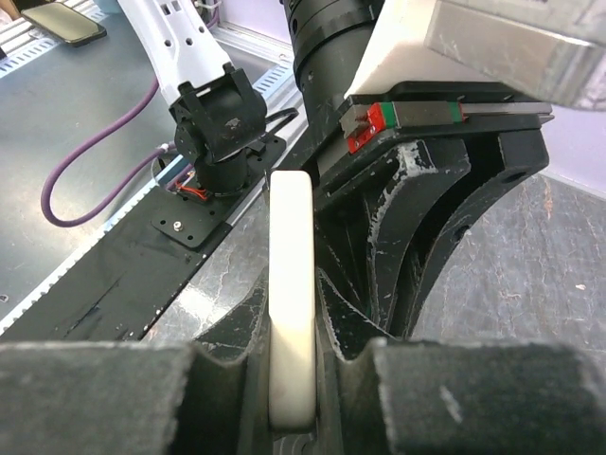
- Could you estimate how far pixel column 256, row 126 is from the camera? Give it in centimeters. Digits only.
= 36.6
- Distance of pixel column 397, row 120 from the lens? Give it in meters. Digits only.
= 0.099
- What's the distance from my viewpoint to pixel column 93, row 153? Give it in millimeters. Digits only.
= 492
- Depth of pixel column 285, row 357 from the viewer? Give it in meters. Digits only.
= 0.092
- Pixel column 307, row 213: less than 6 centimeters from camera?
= no
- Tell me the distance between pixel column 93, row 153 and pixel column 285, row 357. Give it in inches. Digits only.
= 19.8
